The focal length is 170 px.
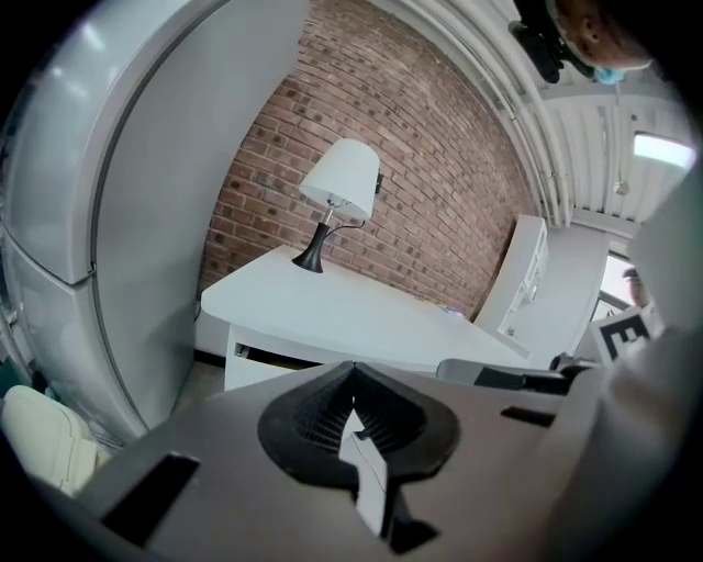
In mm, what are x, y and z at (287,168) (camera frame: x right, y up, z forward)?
(-277, 476, 613)

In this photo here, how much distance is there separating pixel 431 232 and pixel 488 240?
2.532 feet

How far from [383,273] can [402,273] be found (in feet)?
0.445

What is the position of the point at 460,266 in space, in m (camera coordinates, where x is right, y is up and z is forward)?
(0.863, 0.102, 1.183)

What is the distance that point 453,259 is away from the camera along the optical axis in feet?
3.693

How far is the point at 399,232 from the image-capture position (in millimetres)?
895

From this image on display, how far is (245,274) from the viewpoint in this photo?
254 millimetres

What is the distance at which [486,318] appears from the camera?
136.1 centimetres

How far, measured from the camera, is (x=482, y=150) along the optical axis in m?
0.916

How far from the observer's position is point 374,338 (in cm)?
25.3

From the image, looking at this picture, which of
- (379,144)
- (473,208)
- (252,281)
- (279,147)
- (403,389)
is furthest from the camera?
(473,208)

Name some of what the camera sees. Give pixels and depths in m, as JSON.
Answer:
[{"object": "white lamp", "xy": [342, 189], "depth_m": 0.356}]

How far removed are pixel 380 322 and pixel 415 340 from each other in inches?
3.21

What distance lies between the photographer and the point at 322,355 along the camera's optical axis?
0.261m

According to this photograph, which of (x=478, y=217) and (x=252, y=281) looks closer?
(x=252, y=281)

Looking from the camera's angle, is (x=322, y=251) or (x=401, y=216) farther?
(x=401, y=216)

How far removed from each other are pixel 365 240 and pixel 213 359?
1.055 metres

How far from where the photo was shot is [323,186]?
1.154 feet
